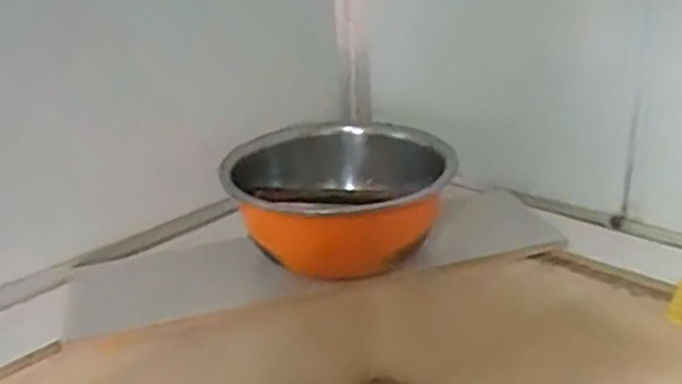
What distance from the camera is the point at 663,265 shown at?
566 millimetres

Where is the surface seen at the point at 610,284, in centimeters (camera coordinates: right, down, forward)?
(21.7, 7.4, 55.5)

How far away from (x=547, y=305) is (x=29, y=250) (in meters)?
0.411

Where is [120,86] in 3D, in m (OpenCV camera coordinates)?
(-0.157, -0.075, 0.493)

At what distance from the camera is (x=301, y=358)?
645 mm

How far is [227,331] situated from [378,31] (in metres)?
0.375

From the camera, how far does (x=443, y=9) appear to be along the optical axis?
2.522 feet

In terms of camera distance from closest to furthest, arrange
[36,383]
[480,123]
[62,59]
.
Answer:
[62,59] → [36,383] → [480,123]

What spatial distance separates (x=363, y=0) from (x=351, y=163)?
0.215 meters

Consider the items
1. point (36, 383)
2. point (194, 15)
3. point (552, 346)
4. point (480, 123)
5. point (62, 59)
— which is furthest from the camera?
point (480, 123)

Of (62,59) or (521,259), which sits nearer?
(62,59)

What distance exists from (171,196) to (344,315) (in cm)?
20.1

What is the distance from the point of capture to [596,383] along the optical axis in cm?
58.4

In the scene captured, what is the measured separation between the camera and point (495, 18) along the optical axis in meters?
0.786

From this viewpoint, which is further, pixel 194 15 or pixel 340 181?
pixel 340 181

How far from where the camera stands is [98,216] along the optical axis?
1.919 ft

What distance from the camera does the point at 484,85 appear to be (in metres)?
0.813

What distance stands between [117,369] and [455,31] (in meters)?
0.509

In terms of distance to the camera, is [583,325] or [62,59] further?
[583,325]

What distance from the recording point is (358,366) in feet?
2.348

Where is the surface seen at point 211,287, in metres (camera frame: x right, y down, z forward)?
(-0.127, 0.094, 0.679)

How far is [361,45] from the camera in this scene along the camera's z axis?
0.767 meters

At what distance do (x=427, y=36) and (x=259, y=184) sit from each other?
302 millimetres
